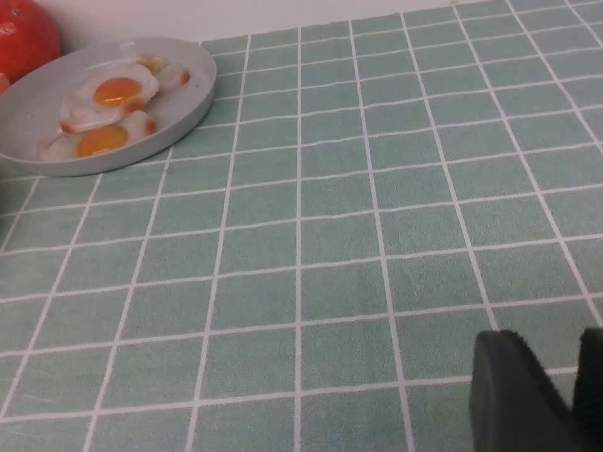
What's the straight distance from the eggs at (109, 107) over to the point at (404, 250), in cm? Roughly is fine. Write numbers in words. Twenty-eight centimetres
